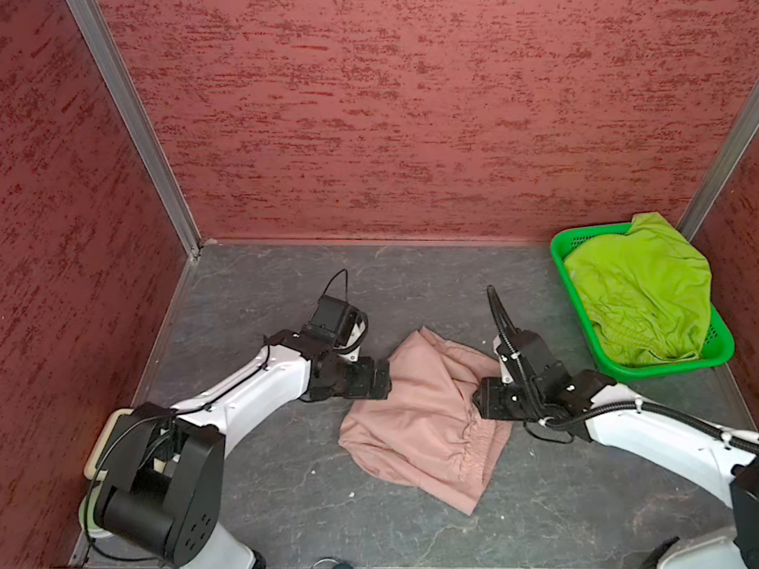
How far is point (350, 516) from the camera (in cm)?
83.8
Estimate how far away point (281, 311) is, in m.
1.108
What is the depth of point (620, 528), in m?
0.834
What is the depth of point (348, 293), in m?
1.138
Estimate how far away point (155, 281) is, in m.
1.114
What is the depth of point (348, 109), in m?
0.985
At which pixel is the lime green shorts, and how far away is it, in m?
(644, 292), 1.089 m
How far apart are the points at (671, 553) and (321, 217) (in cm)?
93.8
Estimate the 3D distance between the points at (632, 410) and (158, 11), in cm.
95.5
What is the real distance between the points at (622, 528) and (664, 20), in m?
0.857
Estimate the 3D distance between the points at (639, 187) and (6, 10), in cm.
117.0
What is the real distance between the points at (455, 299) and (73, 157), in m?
0.758
